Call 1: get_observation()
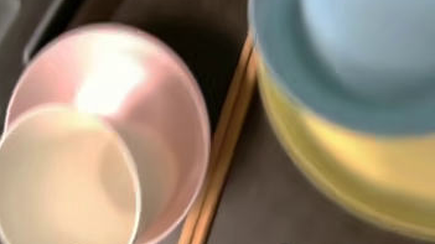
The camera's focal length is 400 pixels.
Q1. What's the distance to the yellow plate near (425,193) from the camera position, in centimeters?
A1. 21.4 cm

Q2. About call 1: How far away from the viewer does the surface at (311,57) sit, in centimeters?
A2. 22.4 cm

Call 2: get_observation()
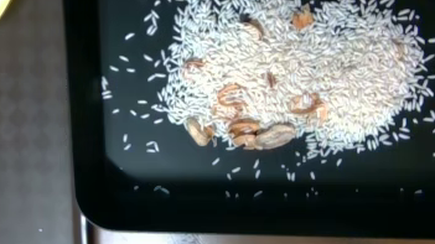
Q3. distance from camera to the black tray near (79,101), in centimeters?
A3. 25.1 cm

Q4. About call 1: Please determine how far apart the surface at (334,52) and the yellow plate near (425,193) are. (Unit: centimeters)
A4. 8.6 cm

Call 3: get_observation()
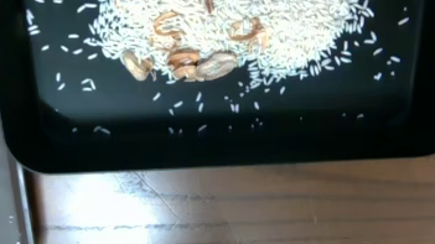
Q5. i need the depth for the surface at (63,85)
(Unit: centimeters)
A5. 25.5 cm

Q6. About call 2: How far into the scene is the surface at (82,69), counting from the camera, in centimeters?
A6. 24.9 cm

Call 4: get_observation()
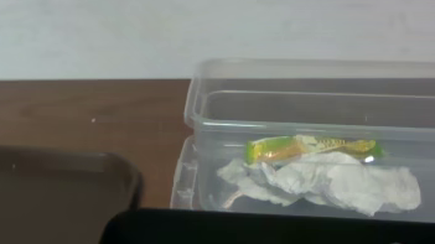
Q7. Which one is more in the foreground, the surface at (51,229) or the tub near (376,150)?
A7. the surface at (51,229)

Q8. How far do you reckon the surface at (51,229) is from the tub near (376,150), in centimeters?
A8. 30.7 cm

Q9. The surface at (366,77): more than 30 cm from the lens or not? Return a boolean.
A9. true

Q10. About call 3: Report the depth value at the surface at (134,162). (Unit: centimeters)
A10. 24.9 cm

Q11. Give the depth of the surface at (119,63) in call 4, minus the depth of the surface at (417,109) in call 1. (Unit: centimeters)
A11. 40.3 cm

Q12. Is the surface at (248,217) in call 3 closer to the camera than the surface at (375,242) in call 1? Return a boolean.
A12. false

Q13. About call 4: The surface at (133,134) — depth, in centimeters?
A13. 47.3 cm

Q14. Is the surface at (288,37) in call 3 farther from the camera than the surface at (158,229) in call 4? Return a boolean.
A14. false

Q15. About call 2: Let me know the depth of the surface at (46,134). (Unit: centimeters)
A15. 27.6 cm

